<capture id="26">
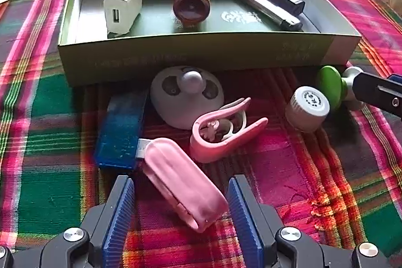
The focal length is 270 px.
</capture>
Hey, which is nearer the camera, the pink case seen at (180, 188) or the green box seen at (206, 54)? the pink case
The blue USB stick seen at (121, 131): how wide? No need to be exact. 0.02m
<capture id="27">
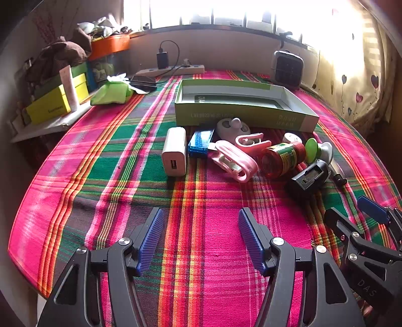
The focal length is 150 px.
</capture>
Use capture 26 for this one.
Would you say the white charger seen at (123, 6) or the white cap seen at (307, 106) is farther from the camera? the white charger
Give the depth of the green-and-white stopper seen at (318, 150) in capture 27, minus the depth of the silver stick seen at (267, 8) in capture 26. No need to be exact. -0.09m
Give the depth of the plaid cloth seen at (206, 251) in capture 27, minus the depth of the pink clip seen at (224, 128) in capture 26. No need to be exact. -0.04m
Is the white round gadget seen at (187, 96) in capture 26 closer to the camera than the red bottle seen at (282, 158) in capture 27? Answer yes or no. no
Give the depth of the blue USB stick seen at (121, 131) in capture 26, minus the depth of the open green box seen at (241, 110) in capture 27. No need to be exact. -0.05m
